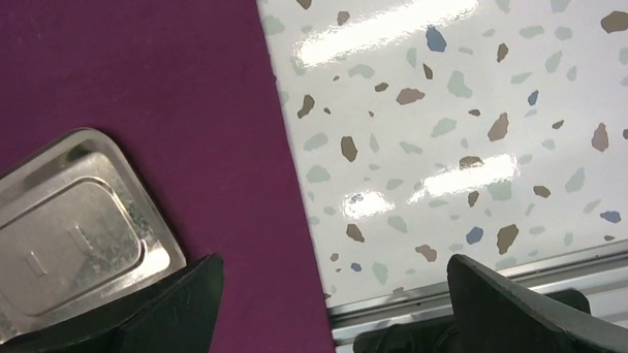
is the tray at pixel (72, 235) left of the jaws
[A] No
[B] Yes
B
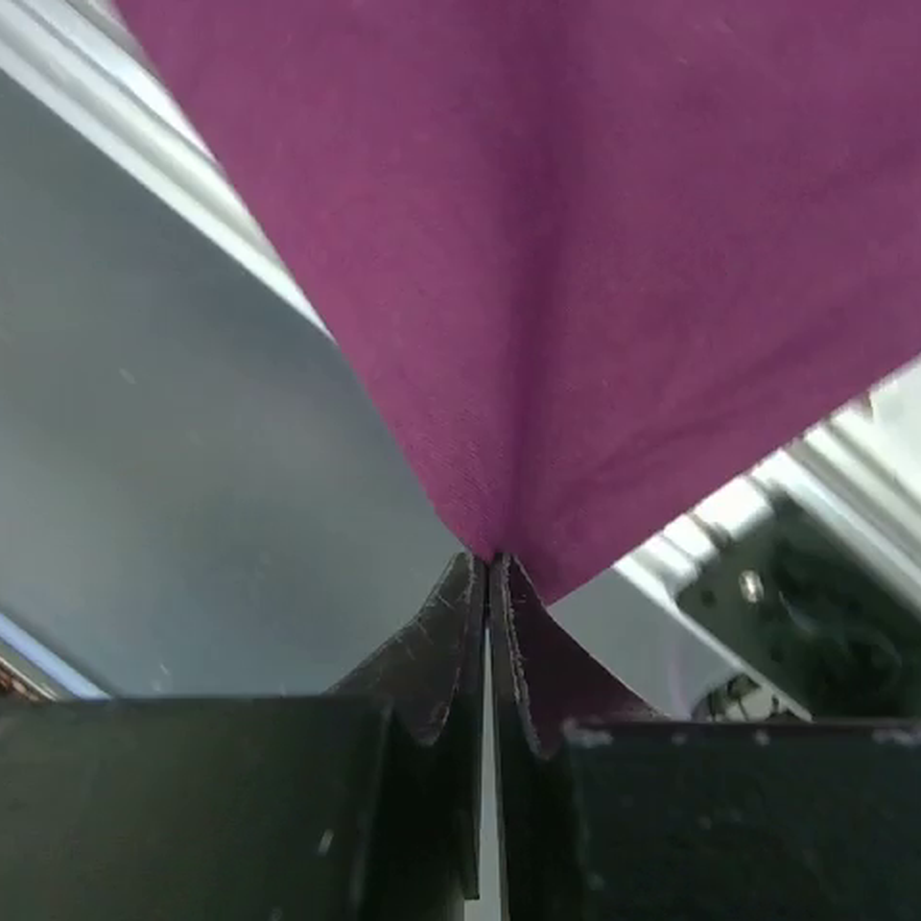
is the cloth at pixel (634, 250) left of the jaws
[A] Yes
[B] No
B
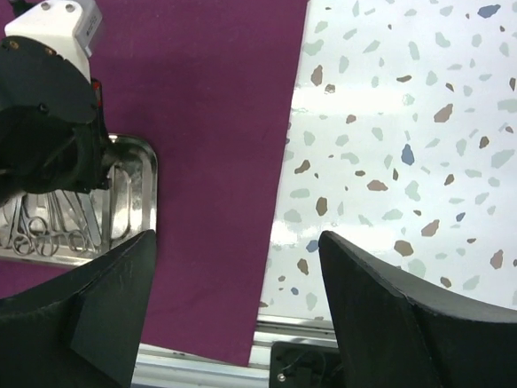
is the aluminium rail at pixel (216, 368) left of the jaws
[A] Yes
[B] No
A
